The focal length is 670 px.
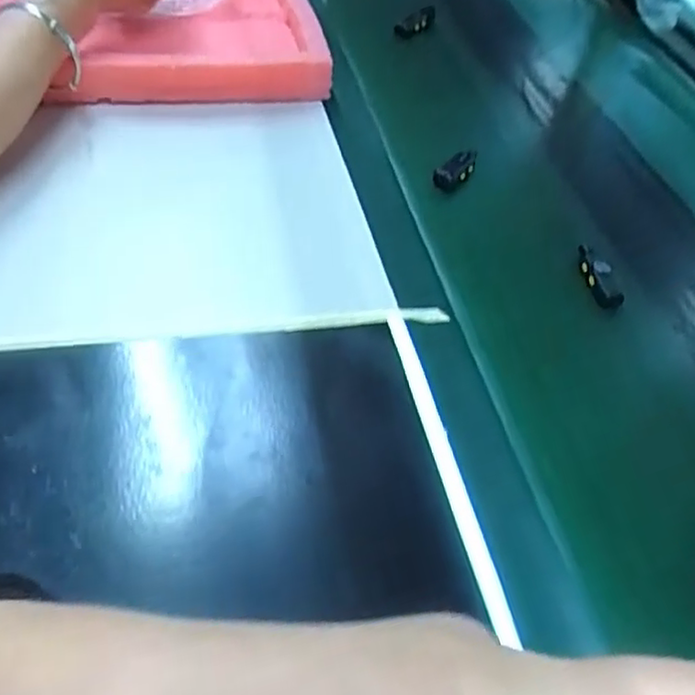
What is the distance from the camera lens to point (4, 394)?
13.33 inches

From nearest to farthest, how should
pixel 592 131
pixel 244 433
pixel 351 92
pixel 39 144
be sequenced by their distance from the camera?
pixel 244 433 → pixel 39 144 → pixel 351 92 → pixel 592 131

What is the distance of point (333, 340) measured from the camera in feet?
1.298

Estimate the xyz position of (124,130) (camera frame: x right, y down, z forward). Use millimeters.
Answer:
(-166, -162, 502)

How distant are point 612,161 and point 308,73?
661 mm

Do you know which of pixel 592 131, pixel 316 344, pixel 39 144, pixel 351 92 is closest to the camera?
pixel 316 344

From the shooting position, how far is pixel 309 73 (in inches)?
21.78

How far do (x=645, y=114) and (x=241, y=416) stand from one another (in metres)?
0.884

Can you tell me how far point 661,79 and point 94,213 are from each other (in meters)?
0.841

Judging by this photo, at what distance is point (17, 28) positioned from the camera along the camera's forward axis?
1.454ft

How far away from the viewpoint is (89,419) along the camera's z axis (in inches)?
13.18

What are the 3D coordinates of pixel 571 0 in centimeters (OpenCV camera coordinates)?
(32.5, -50.4, 97.7)

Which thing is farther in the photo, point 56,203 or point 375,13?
point 375,13

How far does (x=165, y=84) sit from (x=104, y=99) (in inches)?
2.00

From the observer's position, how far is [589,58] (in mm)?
926

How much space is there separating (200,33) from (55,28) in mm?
174

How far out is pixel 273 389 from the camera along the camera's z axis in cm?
36.0

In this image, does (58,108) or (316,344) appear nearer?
(316,344)

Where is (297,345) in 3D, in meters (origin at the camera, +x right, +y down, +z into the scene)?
(-0.029, -0.001, 0.393)

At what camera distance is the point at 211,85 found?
21.29 inches

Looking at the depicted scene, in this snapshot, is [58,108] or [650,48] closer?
[58,108]

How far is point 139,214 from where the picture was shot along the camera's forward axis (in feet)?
1.509

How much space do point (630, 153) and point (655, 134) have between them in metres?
0.041
